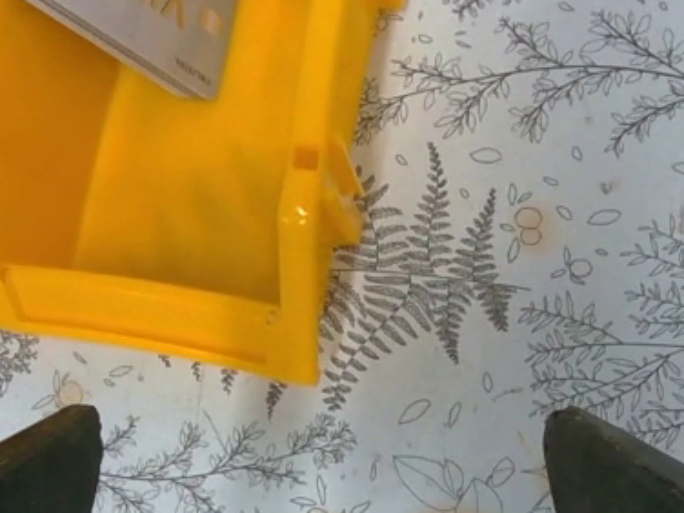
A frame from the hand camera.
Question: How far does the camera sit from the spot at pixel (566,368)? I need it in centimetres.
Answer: 26

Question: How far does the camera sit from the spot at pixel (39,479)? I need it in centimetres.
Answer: 11

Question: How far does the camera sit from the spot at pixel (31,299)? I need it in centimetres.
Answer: 26

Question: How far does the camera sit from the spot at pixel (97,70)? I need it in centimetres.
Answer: 30

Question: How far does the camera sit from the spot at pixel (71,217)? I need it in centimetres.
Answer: 30

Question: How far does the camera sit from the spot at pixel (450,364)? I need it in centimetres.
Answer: 26

